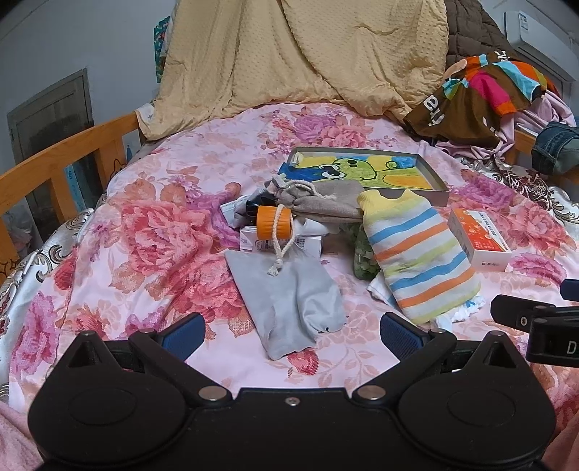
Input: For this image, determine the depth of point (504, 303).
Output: 5 in.
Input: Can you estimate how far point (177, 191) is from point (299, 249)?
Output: 8 in.
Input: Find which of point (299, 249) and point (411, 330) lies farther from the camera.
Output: Point (299, 249).
